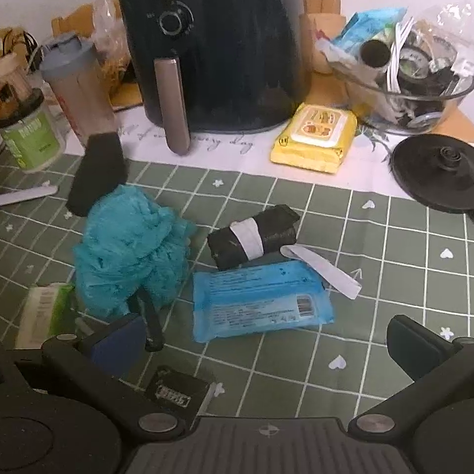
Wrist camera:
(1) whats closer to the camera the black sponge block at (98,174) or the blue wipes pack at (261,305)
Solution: The blue wipes pack.
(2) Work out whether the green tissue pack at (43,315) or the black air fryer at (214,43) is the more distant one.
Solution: The black air fryer.
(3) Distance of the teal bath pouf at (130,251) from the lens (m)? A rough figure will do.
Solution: 0.31 metres.
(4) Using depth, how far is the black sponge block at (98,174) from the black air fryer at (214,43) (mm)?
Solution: 220 millimetres.
